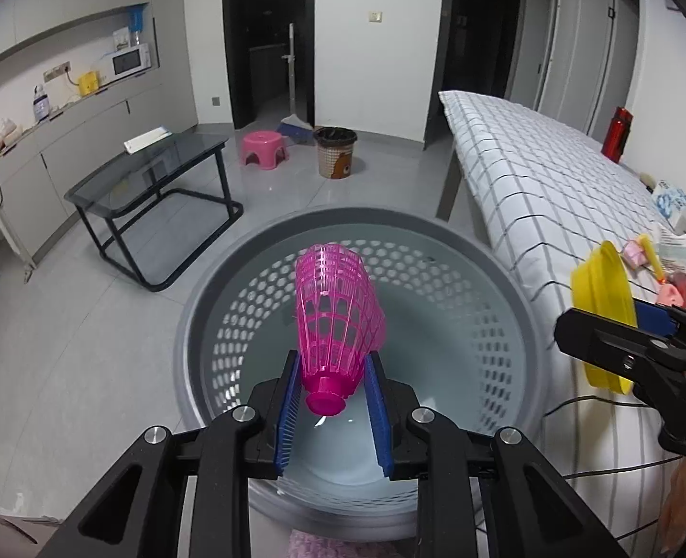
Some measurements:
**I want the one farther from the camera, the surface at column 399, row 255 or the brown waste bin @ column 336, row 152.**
The brown waste bin @ column 336, row 152.

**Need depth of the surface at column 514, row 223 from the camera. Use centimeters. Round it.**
Approximately 26 centimeters.

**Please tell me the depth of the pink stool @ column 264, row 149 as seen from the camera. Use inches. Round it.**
Approximately 68 inches.

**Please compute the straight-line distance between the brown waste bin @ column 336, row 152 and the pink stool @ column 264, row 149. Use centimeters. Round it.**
Approximately 50 centimeters.

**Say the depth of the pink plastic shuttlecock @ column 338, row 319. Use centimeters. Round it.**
Approximately 12 centimeters.

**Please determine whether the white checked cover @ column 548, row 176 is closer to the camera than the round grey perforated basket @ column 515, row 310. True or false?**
False.

